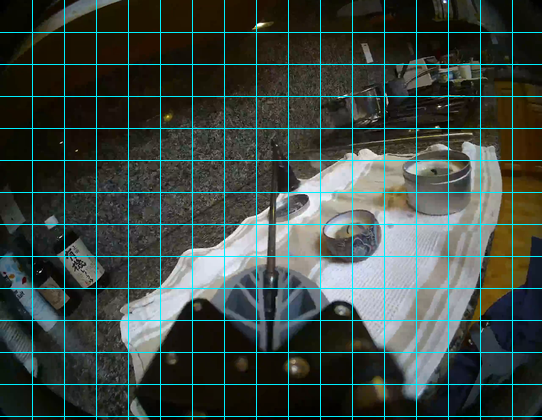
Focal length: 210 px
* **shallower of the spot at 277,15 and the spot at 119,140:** The spot at 119,140.
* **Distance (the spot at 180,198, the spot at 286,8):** 84.5 centimetres.
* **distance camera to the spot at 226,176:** 65.5 centimetres.
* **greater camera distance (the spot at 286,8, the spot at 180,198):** The spot at 286,8.
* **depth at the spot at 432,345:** 11.6 centimetres.
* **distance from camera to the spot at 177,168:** 57.1 centimetres.
